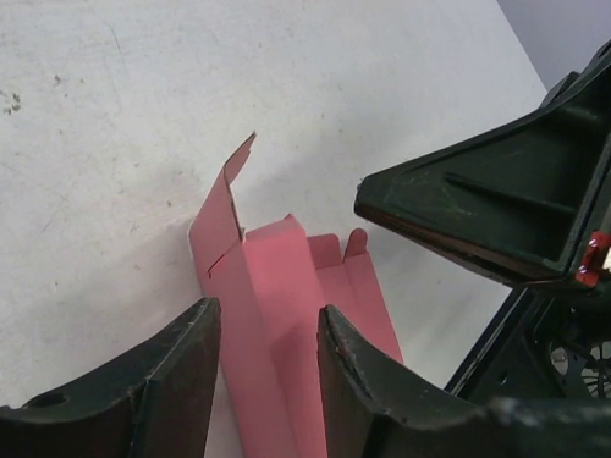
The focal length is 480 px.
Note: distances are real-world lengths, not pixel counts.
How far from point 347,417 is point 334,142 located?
0.286 meters

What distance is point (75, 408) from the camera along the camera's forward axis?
64 mm

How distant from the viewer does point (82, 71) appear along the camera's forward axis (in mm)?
241

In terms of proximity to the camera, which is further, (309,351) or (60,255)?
(60,255)

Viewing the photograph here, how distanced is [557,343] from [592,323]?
0.151 ft

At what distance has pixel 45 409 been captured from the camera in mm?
62

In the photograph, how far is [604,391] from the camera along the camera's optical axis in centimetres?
46.1

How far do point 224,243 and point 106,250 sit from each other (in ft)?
0.218

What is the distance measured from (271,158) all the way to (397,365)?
0.223 metres

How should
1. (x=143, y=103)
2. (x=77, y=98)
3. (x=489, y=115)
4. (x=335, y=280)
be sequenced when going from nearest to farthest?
(x=77, y=98)
(x=143, y=103)
(x=335, y=280)
(x=489, y=115)

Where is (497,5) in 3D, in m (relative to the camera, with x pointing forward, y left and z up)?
(0.653, -0.251, 0.292)

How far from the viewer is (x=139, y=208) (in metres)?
0.235

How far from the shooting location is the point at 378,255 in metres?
0.334

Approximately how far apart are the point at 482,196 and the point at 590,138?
1.83 inches

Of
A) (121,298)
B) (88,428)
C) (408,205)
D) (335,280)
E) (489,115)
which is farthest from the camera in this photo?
(489,115)

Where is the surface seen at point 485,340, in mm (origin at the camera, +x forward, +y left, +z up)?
(382, -143, -88)

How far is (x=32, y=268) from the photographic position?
0.638ft

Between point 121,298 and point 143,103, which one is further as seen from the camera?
point 143,103

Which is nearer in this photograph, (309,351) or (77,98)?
(309,351)

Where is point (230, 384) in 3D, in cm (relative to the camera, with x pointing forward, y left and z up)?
(21.8, 3.5, -7.2)

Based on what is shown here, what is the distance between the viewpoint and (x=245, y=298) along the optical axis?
0.173 meters

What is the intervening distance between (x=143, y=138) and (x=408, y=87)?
267mm

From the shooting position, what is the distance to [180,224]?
0.807 ft
